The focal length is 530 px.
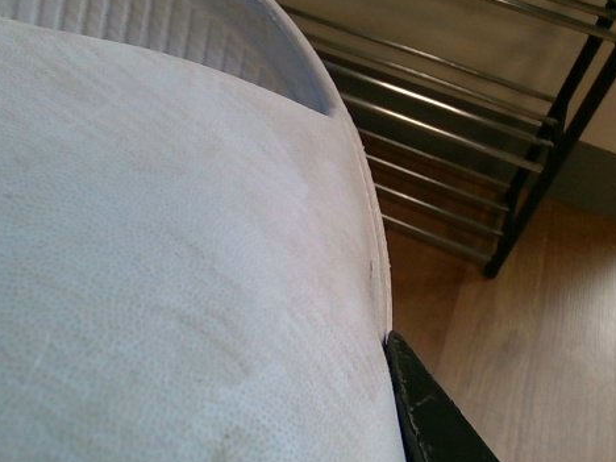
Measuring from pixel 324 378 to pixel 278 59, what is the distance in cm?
6.3

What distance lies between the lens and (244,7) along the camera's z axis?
10.0 centimetres

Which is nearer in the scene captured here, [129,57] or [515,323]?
[129,57]

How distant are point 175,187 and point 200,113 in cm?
1.3

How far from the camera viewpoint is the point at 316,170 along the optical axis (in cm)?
8.0

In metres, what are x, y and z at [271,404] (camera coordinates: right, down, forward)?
(-0.004, 0.019, 0.058)

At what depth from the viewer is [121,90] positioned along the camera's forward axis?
2.73 inches

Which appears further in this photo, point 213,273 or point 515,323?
point 515,323

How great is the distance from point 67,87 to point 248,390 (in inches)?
1.74

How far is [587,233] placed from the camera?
78.6 cm

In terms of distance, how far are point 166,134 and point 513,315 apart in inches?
26.37

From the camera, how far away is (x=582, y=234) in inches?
30.77

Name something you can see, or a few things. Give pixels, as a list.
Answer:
- rack (592,87)

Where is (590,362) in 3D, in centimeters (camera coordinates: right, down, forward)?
(34.8, 16.2, 62.8)

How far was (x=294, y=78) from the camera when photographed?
0.327 ft

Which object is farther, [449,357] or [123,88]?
[449,357]

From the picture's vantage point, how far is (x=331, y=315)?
0.227 ft

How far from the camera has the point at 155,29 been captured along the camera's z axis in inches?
4.11
